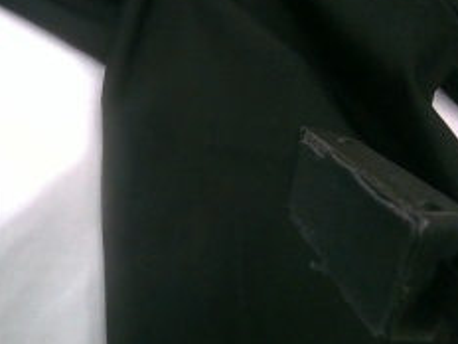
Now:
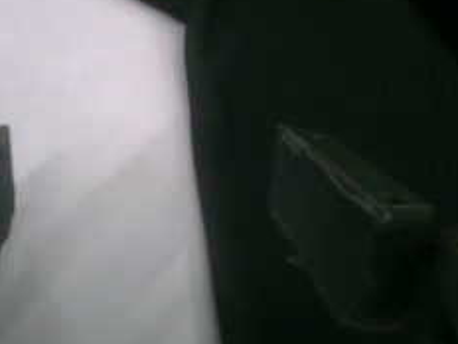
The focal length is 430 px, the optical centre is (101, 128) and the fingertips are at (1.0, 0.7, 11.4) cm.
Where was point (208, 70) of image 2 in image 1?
[123, 109]
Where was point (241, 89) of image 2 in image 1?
[149, 131]
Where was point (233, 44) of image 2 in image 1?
[146, 88]
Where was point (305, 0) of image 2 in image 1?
[218, 46]
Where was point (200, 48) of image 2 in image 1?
[117, 90]
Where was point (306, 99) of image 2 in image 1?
[211, 140]
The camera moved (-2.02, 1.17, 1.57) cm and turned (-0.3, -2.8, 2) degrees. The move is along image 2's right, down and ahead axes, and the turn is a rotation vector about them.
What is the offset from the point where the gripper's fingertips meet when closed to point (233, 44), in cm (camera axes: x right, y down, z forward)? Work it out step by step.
In image 1: (146, 88)
Lens distortion: small
With the camera's turn undone = (146, 88) rotated by (0.3, 2.8, -2) degrees = (166, 84)
Shift in x = 166 - 233 = -67 px
Pixels from centre = 166 - 101 = 65 px
Depth = (focal length · move right - pixels from centre · move ahead) / shift = (430 · (-2.02) - 65 · 1.57) / (-67) = (-868.6 - 102.05) / (-67) = -970.65 / (-67) = 14.5 cm
Right of the camera = (x - centre x) · depth / focal length = (233 - 101) · 14.5 / 430 = 4.5 cm
Down from the camera = (y - centre y) · depth / focal length = (44 - 128) · 14.5 / 430 = -2.8 cm
Offset = (right, down, depth) - fingertips = (4.5, -2.8, 14.5) - (1.0, 0.7, 11.4) = (3.5, -3.5, 3.1) cm
Would closing now pinch that exact spot? no
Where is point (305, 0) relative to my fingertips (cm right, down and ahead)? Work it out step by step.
In image 1: (218, 46)
Lens distortion: small
With the camera's turn undone = (218, 46) rotated by (0.3, 2.8, -2) degrees = (238, 38)
Shift in x = 238 - 305 = -67 px
Pixels from centre = 238 - 101 = 137 px
Depth = (focal length · move right - pixels from centre · move ahead) / shift = (430 · (-2.02) - 137 · 1.57) / (-67) = (-868.6 - 215.09) / (-67) = -1083.69 / (-67) = 16.2 cm
Right of the camera = (x - centre x) · depth / focal length = (305 - 101) · 16.2 / 430 = 7.7 cm
Down from the camera = (y - centre y) · depth / focal length = (0 - 128) · 16.2 / 430 = -4.8 cm
Offset = (right, down, depth) - fingertips = (7.7, -4.8, 16.2) - (1.0, 0.7, 11.4) = (6.7, -5.5, 4.8) cm
Would closing now pinch that exact spot? no
